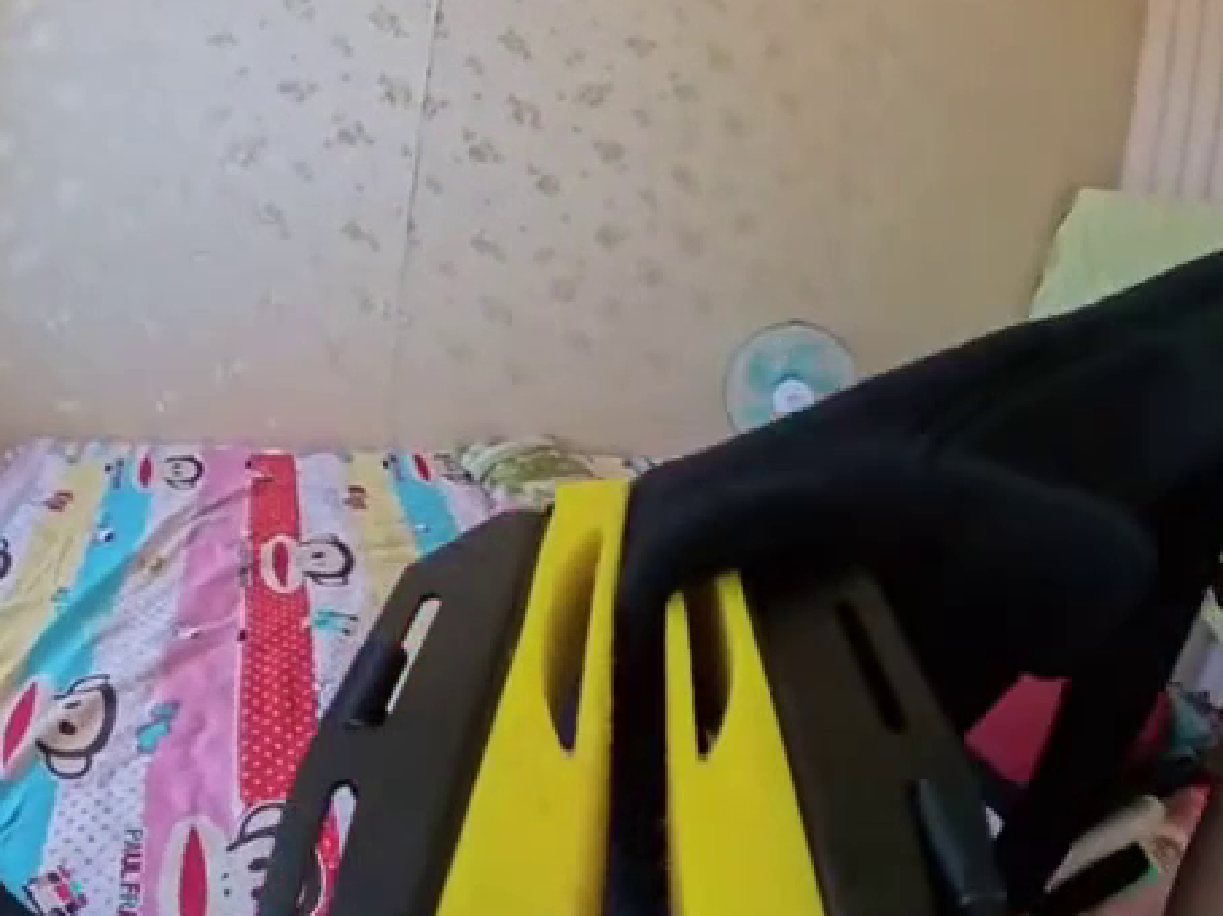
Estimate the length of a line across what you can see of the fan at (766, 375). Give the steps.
Real size ≈ 35.3 cm
Opposite edges: (725, 395), (840, 342)
Apparent size = √((840 - 725)² + (395 - 342)²) = 127 px
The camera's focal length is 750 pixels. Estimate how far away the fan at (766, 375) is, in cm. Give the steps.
Distance = focal length · real size / apparent size = 750 · 35.3 / 127 = 208.5 cm
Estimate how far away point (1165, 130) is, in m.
2.41
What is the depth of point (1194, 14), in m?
2.20
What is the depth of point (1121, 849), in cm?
80.6
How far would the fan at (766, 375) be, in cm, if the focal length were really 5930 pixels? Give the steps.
Distance = focal length · real size / apparent size = 5930 · 35.3 / 127 = 1648.3 cm
